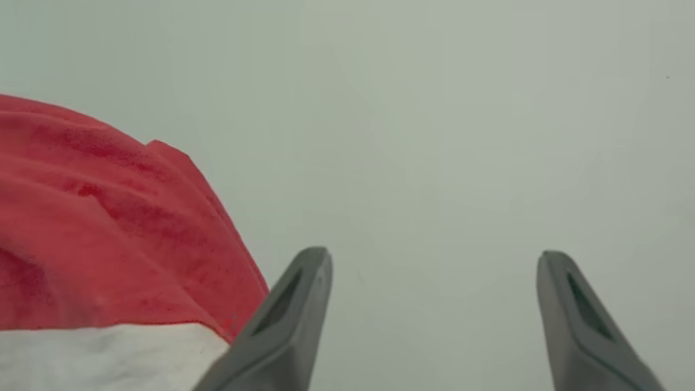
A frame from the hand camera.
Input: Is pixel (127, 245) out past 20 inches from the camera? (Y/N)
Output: N
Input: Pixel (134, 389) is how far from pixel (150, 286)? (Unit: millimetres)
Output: 37 millimetres
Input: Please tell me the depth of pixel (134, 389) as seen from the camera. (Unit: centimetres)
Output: 18.4 centimetres
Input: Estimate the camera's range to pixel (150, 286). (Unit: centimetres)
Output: 20.4 centimetres
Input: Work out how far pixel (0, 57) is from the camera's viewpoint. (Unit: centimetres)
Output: 89.3 centimetres
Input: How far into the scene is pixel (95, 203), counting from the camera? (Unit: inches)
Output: 8.6 inches
